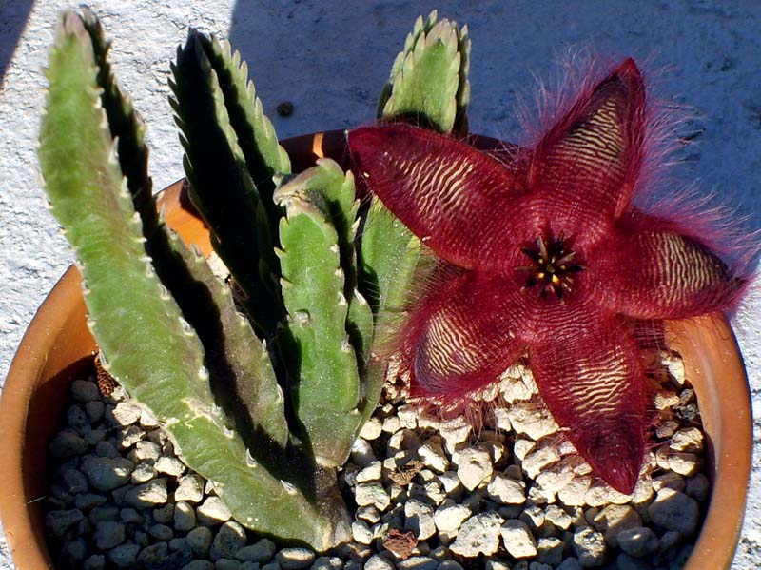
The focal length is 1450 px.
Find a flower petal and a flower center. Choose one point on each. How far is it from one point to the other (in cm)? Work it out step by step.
Flower petal: pixel (593, 154), depth ≈ 35.9 cm
Flower center: pixel (550, 267), depth ≈ 35.1 cm
Gap in the image plane ≈ 3.0 cm
Depth gap = 35.9 - 35.1 = 0.8 cm
Total distance = √(gap in the image plane² + depth gap²) = √(3.0² + 0.8²) = 3.1 cm
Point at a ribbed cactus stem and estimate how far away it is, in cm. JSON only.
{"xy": [149, 305], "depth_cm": 32.9}
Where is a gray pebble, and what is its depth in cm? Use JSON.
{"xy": [615, 521], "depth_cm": 39.5}
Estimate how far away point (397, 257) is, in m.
0.389
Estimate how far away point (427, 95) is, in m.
0.381
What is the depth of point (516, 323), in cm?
35.7
